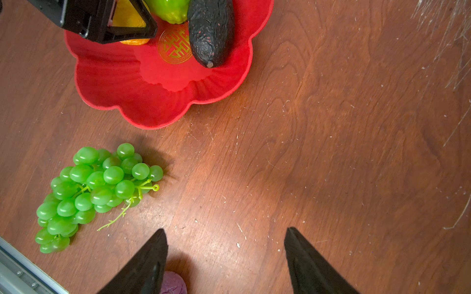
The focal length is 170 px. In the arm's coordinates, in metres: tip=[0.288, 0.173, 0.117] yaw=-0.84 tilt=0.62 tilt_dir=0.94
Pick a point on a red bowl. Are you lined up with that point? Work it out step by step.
Red bowl: pixel (149, 80)
Spot straight below the gripper: (237, 199)
Error right in the image: about -0.125 m
Error up in the image: about 0.157 m
Image right, in the arm's axes = (cos(yaw), sin(yaw)) = (cos(-0.84), sin(-0.84)) = (0.667, -0.745)
Image up, in the arm's axes = (-sin(yaw), cos(yaw)) = (0.745, 0.667)
Move = error right * image right + error up * image up = -0.125 * (0.667, -0.745) + 0.157 * (0.745, 0.667) = (0.034, 0.198) m
Goal = tip + move = (0.288, 0.173) + (0.034, 0.198) = (0.322, 0.371) m
Length of the move = sqrt(0.034^2 + 0.198^2) = 0.201 m
Lined up (within 0.02 m)? 0.201 >= 0.02, so no
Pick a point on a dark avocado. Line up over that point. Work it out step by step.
Dark avocado: pixel (211, 26)
Spot straight below the gripper: (237, 199)
Error right in the image: about -0.021 m
Error up in the image: about 0.177 m
Image right, in the arm's axes = (cos(yaw), sin(yaw)) = (cos(-0.84), sin(-0.84)) = (0.667, -0.745)
Image up, in the arm's axes = (-sin(yaw), cos(yaw)) = (0.745, 0.667)
Move = error right * image right + error up * image up = -0.021 * (0.667, -0.745) + 0.177 * (0.745, 0.667) = (0.118, 0.134) m
Goal = tip + move = (0.288, 0.173) + (0.118, 0.134) = (0.406, 0.307) m
Length of the move = sqrt(0.118^2 + 0.134^2) = 0.179 m
Lined up already (within 0.02 m)? 0.179 >= 0.02, so no
